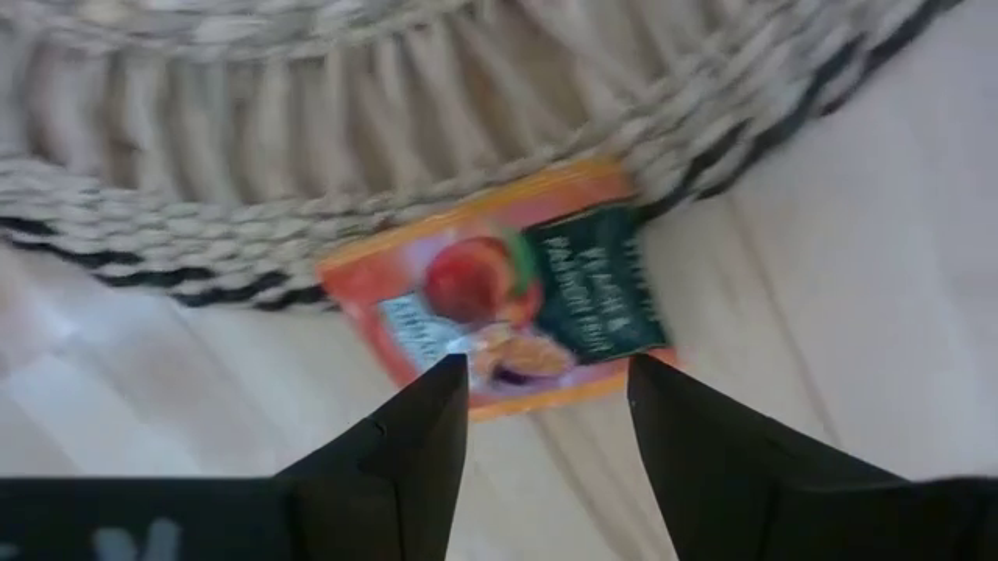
Input: Is the orange paper tea sachet within 29 millimetres of the gripper's line of approach?
Output: yes
Input: How far is the orange paper tea sachet beyond where the jaws currently end, along the gripper axis?
Output: 15 millimetres ahead.
